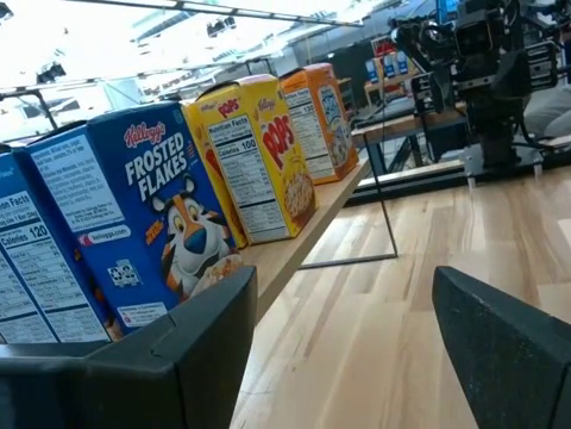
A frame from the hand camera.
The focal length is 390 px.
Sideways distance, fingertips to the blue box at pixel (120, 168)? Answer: Best guess: 0.100 m to the left.
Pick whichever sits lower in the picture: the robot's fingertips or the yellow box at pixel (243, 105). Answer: In the picture, the robot's fingertips appear lower than the yellow box at pixel (243, 105).
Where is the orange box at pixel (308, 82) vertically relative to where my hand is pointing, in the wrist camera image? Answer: Approximately 0.050 m up.
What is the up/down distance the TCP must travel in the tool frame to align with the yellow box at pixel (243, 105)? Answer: It's 0.037 m up.
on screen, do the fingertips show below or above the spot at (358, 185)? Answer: In the photo, the fingertips are below the spot at (358, 185).
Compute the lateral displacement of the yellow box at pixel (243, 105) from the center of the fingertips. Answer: Just about 0.061 m to the left.
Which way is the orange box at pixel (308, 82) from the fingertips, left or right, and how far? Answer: About 0.018 m to the left, I think.
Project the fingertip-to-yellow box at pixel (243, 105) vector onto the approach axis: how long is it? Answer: Around 0.185 m forward.
